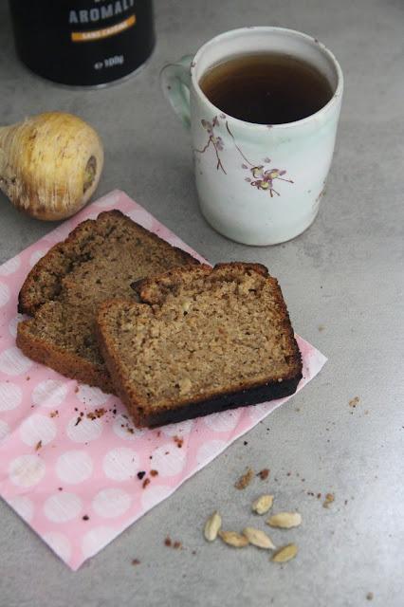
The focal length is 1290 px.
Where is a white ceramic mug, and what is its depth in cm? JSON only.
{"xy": [252, 154], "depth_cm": 64.3}
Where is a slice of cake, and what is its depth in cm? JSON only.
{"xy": [199, 342], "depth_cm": 63.4}
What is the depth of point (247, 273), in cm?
66.2
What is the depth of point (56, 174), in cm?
68.4
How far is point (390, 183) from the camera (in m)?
0.75
